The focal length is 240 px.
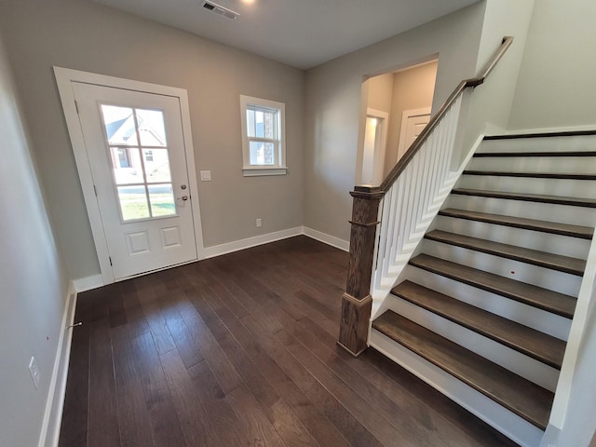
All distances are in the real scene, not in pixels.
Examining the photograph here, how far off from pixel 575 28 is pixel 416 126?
5.67ft

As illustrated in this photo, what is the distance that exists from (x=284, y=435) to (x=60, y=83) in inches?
122

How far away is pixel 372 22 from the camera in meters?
2.30

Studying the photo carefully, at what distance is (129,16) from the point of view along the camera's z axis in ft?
7.26

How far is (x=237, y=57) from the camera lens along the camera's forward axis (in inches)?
115

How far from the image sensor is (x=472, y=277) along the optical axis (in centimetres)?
156

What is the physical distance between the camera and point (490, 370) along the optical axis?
51.2 inches

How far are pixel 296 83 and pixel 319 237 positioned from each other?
2.41 metres

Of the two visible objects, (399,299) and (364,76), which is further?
(364,76)

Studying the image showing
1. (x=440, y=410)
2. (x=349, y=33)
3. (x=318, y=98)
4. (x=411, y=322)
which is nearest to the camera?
(x=440, y=410)

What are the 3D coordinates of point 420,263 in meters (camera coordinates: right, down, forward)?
(0.92, 0.30, 1.77)

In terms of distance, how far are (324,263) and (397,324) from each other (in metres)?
1.49

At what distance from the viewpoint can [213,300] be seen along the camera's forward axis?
2.26 m

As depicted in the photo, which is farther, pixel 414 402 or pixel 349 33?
pixel 349 33

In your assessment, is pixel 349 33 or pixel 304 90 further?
pixel 304 90

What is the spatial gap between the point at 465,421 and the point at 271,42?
3659mm

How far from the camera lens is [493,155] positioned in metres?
2.24

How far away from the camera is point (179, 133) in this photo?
2656mm

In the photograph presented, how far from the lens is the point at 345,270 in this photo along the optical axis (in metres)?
2.90

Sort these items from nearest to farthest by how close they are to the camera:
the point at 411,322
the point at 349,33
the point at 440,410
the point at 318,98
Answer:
the point at 440,410
the point at 411,322
the point at 349,33
the point at 318,98

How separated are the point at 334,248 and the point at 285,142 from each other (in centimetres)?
180

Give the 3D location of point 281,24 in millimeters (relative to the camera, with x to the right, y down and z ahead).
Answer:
(-163, -1986, 2354)

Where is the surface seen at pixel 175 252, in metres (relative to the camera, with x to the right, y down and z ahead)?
(-1.51, 0.36, 2.90)
